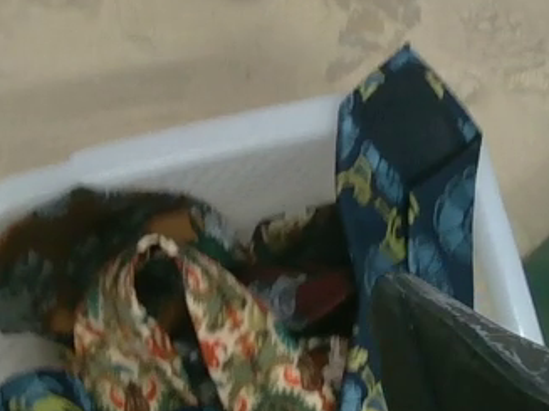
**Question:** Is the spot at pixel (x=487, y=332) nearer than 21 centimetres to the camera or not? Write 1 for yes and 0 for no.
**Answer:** 1

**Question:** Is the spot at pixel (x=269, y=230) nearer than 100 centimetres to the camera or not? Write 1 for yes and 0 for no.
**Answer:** 1

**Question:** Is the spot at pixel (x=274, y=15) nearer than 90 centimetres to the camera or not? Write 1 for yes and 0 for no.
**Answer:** 1

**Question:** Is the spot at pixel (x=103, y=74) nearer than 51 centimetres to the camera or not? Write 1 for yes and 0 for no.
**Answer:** 1

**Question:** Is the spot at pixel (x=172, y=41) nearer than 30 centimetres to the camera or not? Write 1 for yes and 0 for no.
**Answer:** 0

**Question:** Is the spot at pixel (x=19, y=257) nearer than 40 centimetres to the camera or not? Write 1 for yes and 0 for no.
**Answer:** 1

